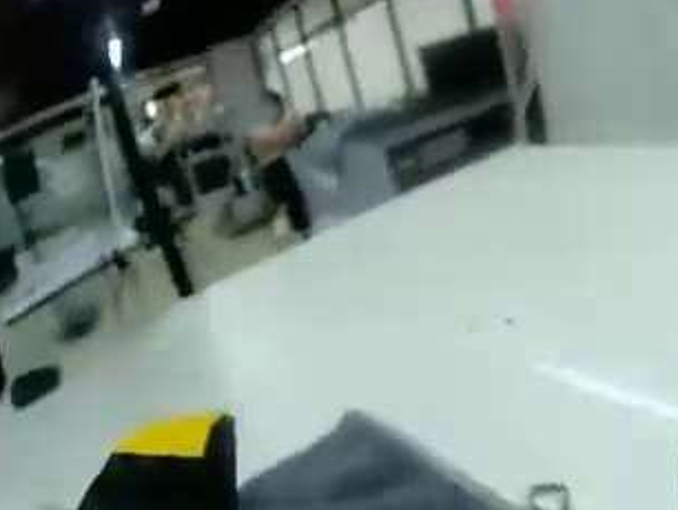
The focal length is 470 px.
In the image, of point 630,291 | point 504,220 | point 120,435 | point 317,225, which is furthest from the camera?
point 317,225

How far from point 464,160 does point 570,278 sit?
2122 millimetres

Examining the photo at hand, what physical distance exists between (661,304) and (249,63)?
6200 mm

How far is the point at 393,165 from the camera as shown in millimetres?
2228

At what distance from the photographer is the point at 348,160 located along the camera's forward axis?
2381mm

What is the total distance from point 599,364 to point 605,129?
8.108 feet

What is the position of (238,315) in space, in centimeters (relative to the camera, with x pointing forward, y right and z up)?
(60.5, -13.4, -8.0)

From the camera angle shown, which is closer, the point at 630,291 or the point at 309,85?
the point at 630,291

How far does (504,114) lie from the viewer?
8.205ft

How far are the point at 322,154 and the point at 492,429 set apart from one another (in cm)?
235.1

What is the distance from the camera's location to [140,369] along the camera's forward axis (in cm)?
54.7

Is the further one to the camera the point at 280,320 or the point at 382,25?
the point at 382,25

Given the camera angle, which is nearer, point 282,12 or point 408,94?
point 408,94

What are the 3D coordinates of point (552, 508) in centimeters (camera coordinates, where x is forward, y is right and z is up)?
(20.3, 10.3, -13.8)

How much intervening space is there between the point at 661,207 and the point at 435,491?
46.4 centimetres

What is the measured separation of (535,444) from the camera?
0.251m

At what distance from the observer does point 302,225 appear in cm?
311.3

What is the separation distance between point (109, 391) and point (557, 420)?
0.496 meters

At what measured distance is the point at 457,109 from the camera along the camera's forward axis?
235.5cm

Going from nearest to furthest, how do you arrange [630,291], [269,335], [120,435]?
[630,291] < [120,435] < [269,335]

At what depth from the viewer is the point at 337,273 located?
2.079 ft

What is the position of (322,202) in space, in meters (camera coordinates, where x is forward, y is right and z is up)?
(2.734, -0.099, 0.300)

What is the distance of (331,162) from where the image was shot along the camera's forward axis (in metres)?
2.496
